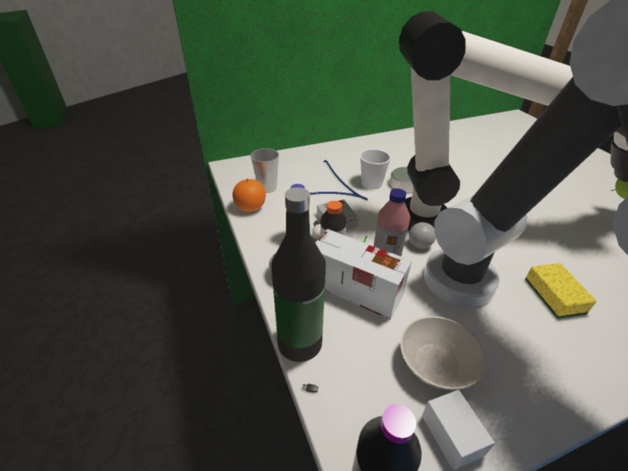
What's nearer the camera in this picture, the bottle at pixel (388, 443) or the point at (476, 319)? the bottle at pixel (388, 443)
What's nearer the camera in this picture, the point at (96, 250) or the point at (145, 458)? the point at (145, 458)
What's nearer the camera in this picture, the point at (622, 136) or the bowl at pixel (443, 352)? the bowl at pixel (443, 352)
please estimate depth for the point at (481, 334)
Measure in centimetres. 65.9 cm
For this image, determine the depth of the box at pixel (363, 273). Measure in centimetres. 64.7 cm
